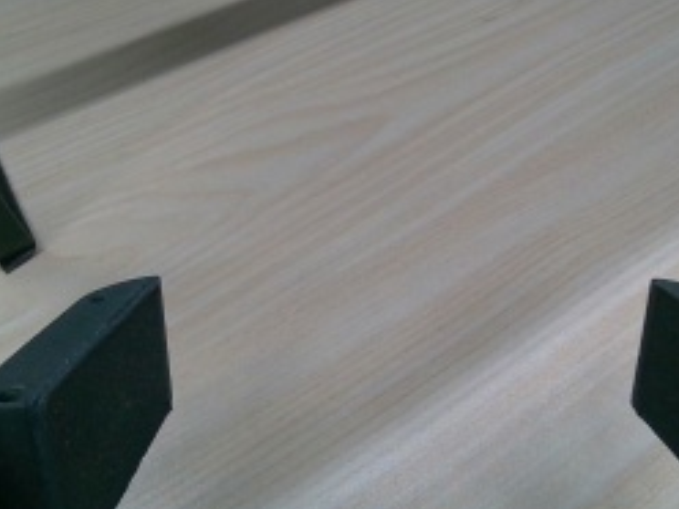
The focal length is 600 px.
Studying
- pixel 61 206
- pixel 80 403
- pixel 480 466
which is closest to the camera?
pixel 80 403

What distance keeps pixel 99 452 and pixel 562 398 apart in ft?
0.393

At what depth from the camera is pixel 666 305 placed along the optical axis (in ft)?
0.288

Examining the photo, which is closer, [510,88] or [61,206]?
[61,206]

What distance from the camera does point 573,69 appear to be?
0.898 feet

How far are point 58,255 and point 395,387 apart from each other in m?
0.131

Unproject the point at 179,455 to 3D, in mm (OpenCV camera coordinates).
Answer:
(-41, 52, 153)

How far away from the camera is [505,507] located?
0.136m

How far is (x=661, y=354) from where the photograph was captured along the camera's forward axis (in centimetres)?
9.0

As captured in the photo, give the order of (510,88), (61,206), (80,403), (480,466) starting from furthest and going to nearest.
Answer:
1. (510,88)
2. (61,206)
3. (480,466)
4. (80,403)

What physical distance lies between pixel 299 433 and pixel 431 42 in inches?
8.81

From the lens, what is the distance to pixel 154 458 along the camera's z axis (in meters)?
0.153

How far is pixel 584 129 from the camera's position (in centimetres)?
23.9

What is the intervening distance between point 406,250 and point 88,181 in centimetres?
13.5

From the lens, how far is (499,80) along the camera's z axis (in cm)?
27.3

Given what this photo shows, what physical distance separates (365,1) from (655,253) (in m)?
0.235

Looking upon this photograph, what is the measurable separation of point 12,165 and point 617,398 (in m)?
0.249

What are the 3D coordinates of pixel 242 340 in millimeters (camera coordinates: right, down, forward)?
(-29, 26, 179)

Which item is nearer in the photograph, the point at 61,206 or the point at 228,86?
the point at 61,206

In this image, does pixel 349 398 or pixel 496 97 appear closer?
pixel 349 398

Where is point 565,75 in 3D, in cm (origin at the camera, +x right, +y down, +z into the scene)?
(10.4, -8.2, 27.2)

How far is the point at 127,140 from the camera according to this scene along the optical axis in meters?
0.264

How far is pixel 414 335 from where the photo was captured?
0.174 m
